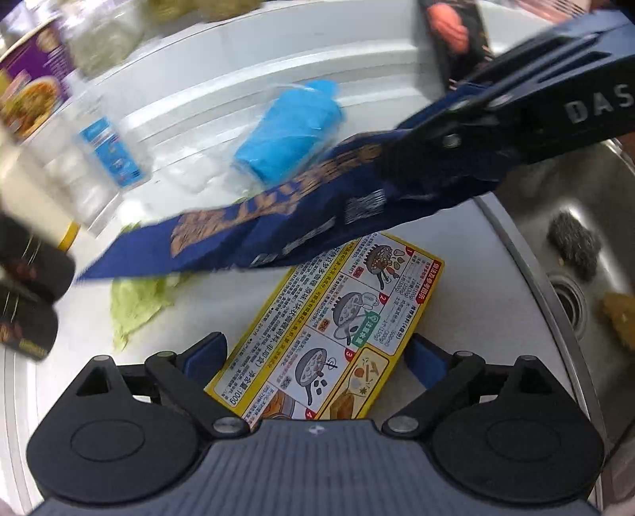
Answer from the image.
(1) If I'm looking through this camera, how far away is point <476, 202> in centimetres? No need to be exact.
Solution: Roughly 18 cm from the viewpoint.
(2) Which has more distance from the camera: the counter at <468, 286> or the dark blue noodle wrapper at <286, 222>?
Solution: The more distant is the counter.
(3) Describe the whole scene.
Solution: A black gripper is positioned over a cluttered white counter beside a metal sink. A dark blue wrapper stretches across the view above a yellow box with cooking pictures, and a green leafy scrap lies to the left. Bottles, clear plastic items and a bright blue bundle are scattered around the counter.
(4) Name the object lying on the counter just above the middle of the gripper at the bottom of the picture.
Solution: A yellow and white printed food box.
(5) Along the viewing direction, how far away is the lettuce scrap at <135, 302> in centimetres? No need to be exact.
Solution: Maybe 16 cm.
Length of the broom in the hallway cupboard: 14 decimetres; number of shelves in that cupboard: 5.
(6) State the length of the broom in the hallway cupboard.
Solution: The broom is 14 decimetres long.
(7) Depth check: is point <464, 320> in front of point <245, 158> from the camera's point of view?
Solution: Yes
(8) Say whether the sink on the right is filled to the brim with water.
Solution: No, it isn't.
